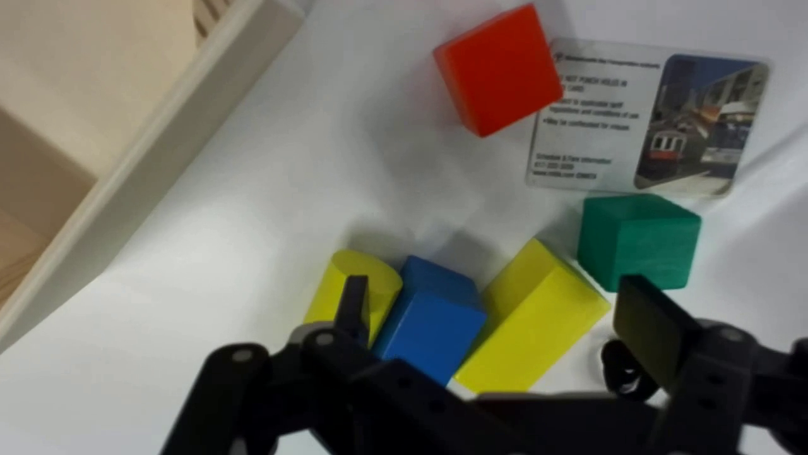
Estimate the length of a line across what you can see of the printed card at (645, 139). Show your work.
True span ≈ 5.4 cm
Edges: (641, 192), (655, 46)
Apparent span = √((655 - 641)² + (192 - 46)²) = 147 px
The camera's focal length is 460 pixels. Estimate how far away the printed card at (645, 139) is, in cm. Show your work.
Depth = focal length × true span / apparent span = 460 × 5.4 / 147 = 16.9 cm
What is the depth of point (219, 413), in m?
0.09
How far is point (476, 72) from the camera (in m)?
0.14
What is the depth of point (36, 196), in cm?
16.7
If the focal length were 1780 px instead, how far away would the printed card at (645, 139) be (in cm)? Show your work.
Depth = focal length × true span / apparent span = 1780 × 5.4 / 147 = 65.4 cm
